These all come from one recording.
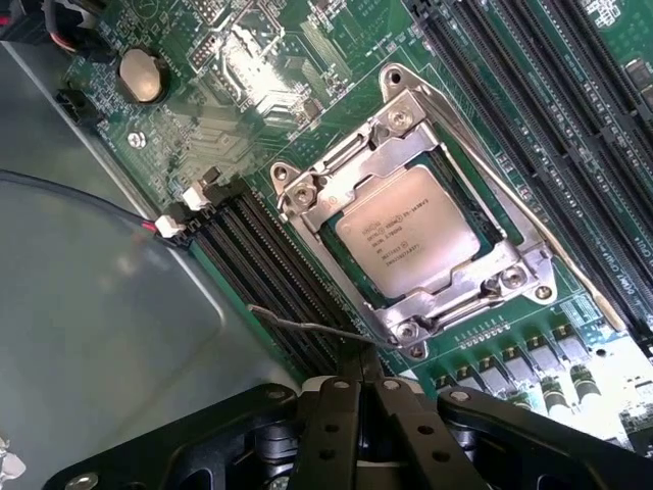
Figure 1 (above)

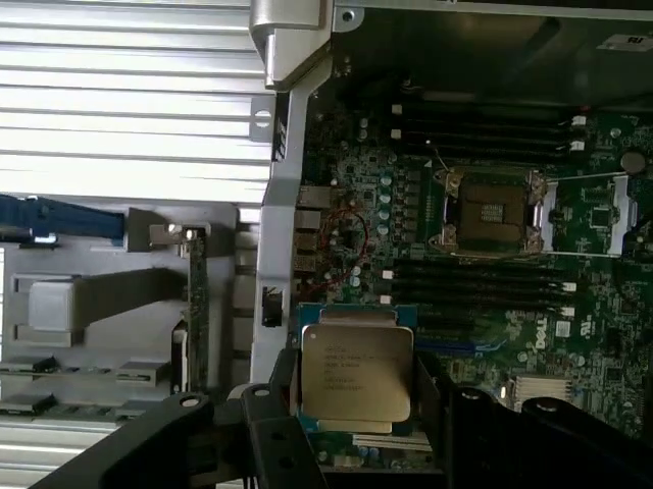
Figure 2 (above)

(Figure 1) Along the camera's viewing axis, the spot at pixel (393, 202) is 147 millimeters out.
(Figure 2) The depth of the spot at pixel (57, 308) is 226 millimeters.
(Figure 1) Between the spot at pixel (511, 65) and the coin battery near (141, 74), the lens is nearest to the spot at pixel (511, 65).
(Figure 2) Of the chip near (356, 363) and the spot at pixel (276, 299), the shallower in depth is the chip near (356, 363).
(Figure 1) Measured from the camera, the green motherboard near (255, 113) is 159 millimeters away.
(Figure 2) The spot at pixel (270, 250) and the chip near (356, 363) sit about 81 millimeters from each other.
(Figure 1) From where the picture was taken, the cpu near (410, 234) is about 148 millimeters away.
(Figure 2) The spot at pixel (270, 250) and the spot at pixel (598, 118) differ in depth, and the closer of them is the spot at pixel (270, 250).
